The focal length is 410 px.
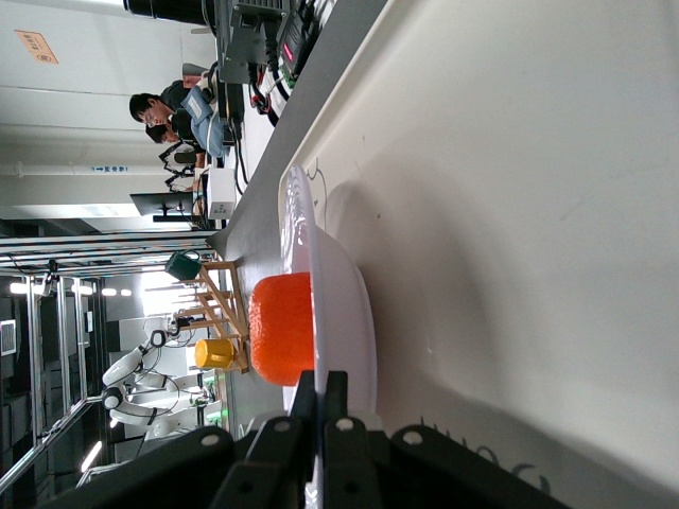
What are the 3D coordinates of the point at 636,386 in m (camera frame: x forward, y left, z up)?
(0.092, -0.067, -0.030)

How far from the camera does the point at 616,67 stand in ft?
0.308

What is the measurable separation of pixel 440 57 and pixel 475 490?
0.479ft

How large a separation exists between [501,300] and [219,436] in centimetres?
9.5

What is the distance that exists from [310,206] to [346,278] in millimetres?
37

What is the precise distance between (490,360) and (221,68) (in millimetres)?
551

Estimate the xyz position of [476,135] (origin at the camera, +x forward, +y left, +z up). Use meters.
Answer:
(0.141, -0.046, 0.042)

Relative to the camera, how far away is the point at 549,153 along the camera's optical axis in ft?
0.369

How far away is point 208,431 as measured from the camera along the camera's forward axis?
11.5cm

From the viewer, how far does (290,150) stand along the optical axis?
43.3 centimetres

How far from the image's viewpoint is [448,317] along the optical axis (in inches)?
6.36

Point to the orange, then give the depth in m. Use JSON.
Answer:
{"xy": [281, 328], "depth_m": 0.210}

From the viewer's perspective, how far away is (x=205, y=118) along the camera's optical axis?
1.100 m

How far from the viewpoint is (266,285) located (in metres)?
0.224

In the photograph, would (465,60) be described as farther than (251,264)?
No

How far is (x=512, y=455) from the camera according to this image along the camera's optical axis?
0.429 ft

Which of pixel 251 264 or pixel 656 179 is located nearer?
pixel 656 179

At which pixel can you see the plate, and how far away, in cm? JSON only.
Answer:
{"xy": [354, 309], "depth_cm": 17.9}

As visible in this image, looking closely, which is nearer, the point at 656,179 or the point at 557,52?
the point at 656,179
